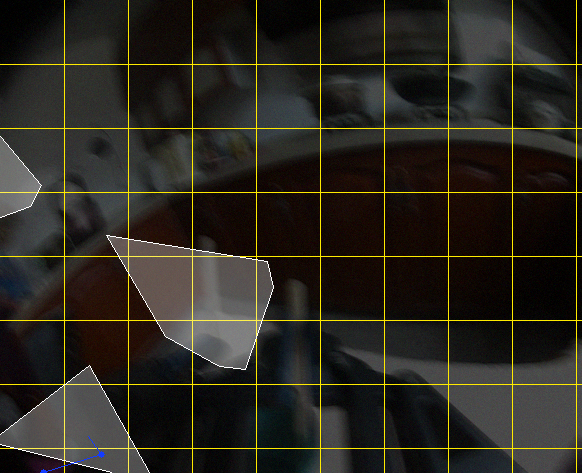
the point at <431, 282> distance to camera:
73 centimetres.
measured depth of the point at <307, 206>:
79 centimetres.
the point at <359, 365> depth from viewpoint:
7 centimetres.
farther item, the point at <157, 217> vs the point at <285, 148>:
The point at <157, 217>.
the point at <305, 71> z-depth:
87 centimetres.
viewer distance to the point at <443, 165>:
50 centimetres.
